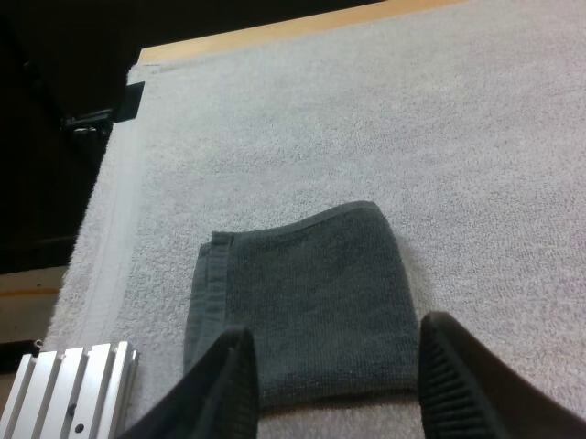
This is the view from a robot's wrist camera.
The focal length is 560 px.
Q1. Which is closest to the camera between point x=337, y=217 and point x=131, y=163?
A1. point x=337, y=217

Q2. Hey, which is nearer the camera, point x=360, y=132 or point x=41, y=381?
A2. point x=41, y=381

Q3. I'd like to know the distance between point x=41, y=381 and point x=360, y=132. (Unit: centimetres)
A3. 29.6

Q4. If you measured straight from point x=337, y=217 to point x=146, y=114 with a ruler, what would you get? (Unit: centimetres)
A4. 25.1

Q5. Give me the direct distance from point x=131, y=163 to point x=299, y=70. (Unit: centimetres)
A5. 18.1

